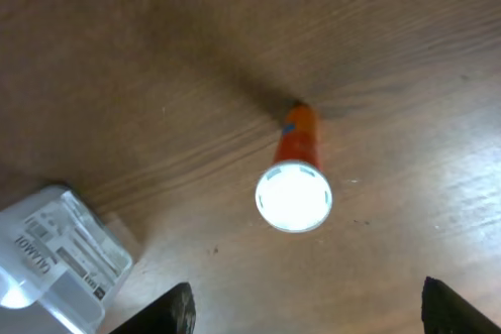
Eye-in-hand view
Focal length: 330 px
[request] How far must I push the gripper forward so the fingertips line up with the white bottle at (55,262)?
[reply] 133 mm
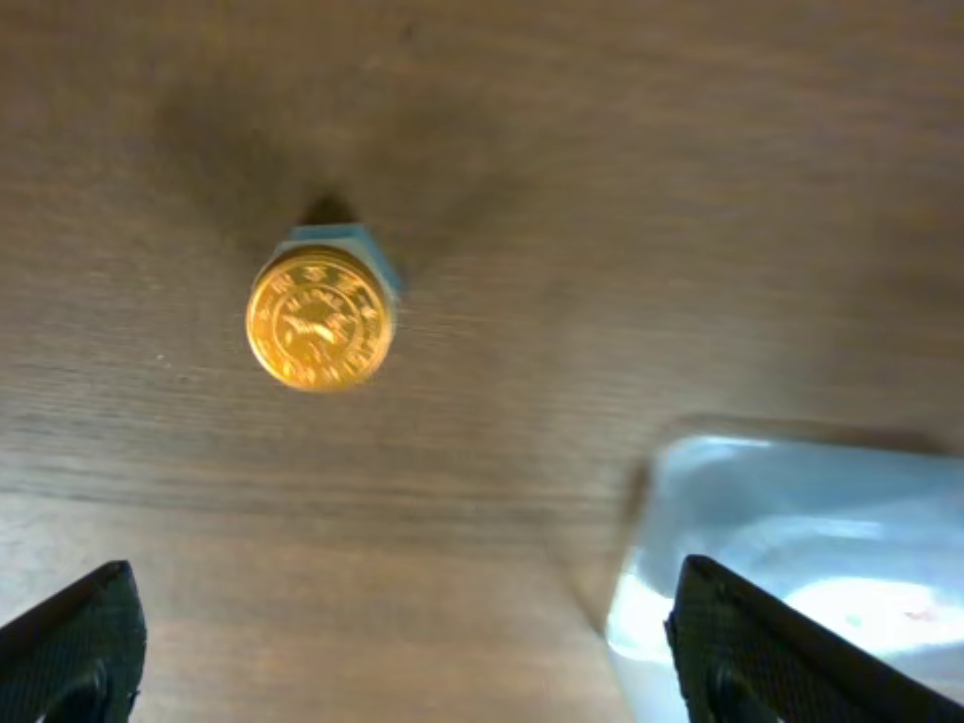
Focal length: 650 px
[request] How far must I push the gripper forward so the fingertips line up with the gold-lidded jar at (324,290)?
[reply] 89 mm
